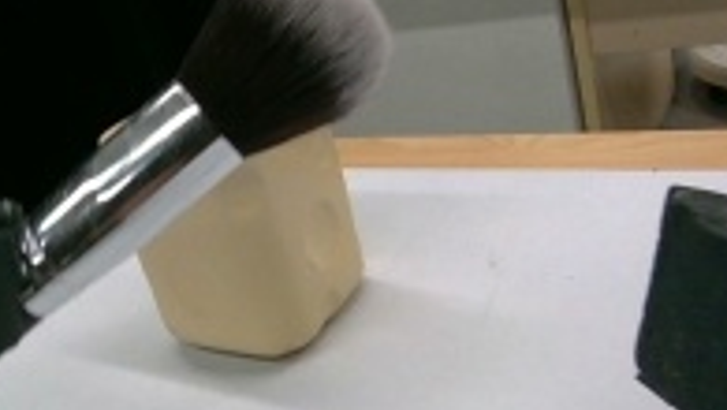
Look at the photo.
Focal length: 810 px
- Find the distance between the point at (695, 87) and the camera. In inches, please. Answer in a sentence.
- The point at (695, 87) appears at a camera distance of 80.6 in.
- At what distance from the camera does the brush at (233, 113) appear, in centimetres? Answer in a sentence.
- Relative to the camera, the brush at (233, 113) sits at a depth of 14.5 cm.
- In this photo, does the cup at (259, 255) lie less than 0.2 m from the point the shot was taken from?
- no
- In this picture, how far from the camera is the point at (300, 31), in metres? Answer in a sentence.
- The range from the camera to the point at (300, 31) is 0.140 m.
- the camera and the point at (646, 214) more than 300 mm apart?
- yes
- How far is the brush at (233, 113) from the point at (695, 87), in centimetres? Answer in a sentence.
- Measured point to point, the brush at (233, 113) and the point at (695, 87) are 207.0 cm apart.
